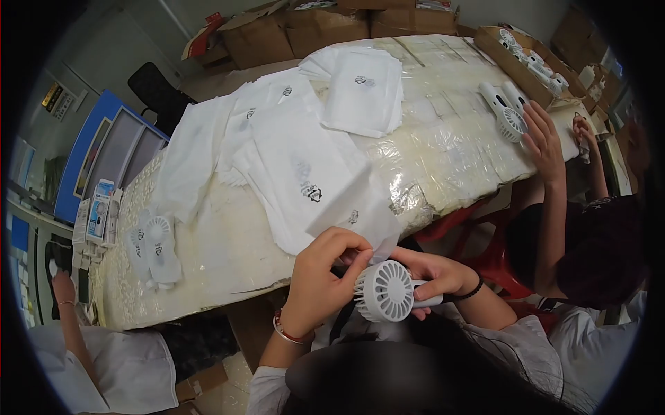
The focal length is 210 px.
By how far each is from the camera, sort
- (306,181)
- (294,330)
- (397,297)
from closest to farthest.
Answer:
(397,297) → (294,330) → (306,181)

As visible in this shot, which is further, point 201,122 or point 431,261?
point 201,122

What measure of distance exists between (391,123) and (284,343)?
1.182ft

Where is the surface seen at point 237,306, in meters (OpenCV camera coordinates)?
(-0.334, 0.318, 0.659)

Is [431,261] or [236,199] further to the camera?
[236,199]

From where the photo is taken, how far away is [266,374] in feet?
0.849

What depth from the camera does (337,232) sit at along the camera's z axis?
9.26 inches

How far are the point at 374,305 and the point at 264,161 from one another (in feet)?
0.859

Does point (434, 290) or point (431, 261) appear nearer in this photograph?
point (434, 290)

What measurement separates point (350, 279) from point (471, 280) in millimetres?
182

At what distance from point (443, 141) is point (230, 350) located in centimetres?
99.7

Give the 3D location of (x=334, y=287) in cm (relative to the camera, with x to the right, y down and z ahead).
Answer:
(0.3, 7.3, 21.2)

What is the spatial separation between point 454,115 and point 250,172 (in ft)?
1.176

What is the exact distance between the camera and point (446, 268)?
9.25 inches

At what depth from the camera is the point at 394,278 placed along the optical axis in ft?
0.654

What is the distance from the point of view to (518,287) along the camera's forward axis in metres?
0.489

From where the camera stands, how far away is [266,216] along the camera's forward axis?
0.312 m

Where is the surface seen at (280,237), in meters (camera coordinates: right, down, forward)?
(-0.075, 0.029, 0.302)

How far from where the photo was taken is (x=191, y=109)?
0.352 meters

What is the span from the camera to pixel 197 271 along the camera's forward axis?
1.037 feet

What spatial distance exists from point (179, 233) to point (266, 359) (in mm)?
287

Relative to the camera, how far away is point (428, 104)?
0.303 meters

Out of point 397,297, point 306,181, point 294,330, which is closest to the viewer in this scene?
point 397,297
